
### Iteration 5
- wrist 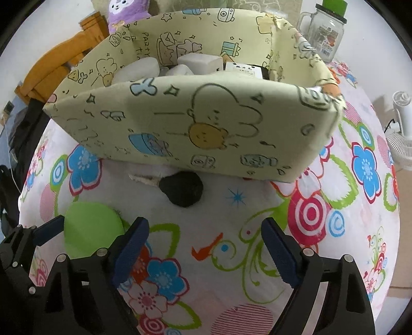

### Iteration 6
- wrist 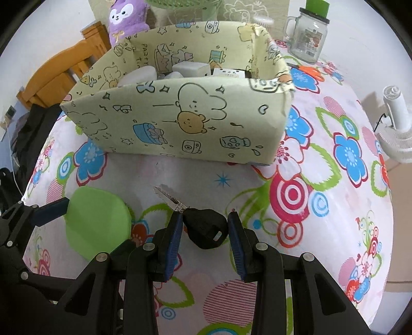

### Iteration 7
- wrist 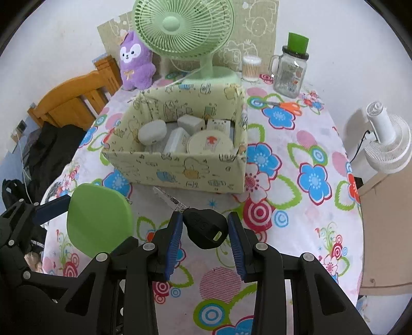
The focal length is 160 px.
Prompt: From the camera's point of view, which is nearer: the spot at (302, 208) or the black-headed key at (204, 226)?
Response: black-headed key at (204, 226)

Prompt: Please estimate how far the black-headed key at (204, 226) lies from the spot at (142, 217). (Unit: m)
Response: 0.164

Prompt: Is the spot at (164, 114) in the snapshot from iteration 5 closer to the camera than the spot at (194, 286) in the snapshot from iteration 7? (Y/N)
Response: Y

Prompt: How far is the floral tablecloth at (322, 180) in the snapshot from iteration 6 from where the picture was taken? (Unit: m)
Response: 0.144

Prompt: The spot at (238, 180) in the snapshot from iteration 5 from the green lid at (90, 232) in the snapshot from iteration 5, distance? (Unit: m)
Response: 0.153

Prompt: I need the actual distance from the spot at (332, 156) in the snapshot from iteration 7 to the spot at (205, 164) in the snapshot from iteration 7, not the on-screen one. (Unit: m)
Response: 0.290

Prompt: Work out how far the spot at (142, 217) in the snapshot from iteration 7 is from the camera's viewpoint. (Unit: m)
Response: 0.238

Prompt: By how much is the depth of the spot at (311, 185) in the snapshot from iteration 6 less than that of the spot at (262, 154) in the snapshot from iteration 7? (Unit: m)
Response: 0.130

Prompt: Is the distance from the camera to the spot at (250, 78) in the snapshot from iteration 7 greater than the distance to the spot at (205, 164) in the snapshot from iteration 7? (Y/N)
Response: Y

